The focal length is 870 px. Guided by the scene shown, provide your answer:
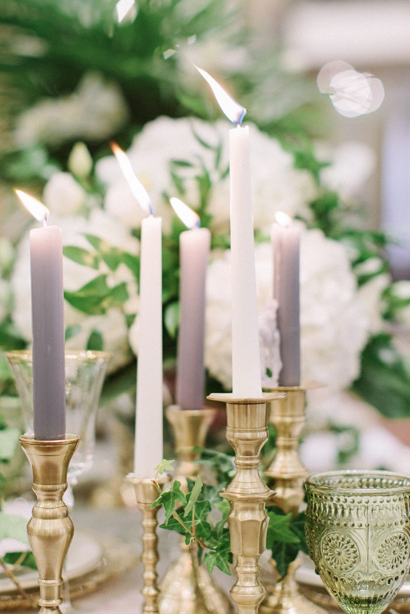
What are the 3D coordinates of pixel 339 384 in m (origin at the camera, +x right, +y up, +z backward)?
(0.12, -0.07, -0.81)

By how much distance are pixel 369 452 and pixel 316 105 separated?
52cm

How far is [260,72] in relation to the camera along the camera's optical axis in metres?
1.29

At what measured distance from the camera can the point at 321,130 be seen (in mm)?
1346

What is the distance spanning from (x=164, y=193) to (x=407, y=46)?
21.6 feet

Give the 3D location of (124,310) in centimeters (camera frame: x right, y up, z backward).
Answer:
(-7, 0, -78)

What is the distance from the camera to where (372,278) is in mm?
898

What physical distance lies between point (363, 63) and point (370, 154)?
6201mm

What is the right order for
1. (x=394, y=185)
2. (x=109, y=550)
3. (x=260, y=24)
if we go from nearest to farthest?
1. (x=109, y=550)
2. (x=260, y=24)
3. (x=394, y=185)

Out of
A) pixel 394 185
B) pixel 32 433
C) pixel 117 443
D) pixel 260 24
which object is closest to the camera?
pixel 32 433

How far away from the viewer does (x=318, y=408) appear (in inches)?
37.1

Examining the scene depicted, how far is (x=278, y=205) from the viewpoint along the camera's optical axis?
34.1 inches

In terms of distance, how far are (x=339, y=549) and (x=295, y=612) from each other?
0.11 metres

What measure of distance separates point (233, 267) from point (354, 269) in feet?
1.30

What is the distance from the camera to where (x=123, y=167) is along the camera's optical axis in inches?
23.9

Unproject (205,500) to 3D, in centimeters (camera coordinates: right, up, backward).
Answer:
(0, -13, -59)

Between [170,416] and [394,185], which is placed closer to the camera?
[170,416]

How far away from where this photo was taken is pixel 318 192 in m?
0.93

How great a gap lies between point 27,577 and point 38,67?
79 cm

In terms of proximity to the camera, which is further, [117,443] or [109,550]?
[117,443]

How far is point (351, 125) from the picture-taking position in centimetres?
658

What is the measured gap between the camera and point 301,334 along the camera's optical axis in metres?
0.75
